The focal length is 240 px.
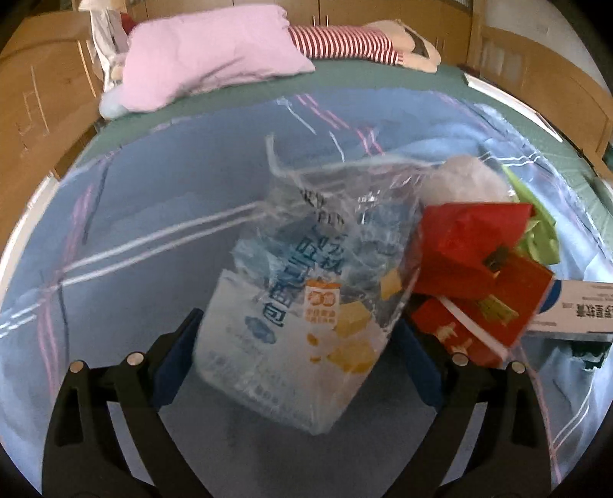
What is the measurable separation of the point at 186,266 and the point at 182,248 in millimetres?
18

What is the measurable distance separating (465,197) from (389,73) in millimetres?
601

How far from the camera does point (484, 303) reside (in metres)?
0.084

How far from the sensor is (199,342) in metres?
0.091

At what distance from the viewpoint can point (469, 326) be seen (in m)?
0.086

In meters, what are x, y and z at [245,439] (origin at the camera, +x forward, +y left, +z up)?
(0.087, 0.026, -0.098)

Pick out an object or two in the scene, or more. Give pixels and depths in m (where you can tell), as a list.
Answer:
- blanket [134, 215]: 0.185 m
- clear bread bag [307, 291]
- pillow [207, 58]: 0.386 m
- bed [161, 215]: 0.181 m
- red packets [479, 268]: 0.086 m

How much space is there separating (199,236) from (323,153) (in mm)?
141

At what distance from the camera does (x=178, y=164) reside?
0.231 m

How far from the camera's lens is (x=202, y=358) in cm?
8.8

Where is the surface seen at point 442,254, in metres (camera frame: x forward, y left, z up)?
(0.094, -0.067, -0.004)

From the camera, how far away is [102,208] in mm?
199

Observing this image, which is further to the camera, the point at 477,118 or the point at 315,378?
the point at 477,118

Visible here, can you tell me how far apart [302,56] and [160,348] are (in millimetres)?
675

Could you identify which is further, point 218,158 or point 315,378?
point 218,158

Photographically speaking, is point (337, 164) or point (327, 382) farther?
point (337, 164)

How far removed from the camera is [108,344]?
0.114 metres

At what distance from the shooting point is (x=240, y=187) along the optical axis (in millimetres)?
195
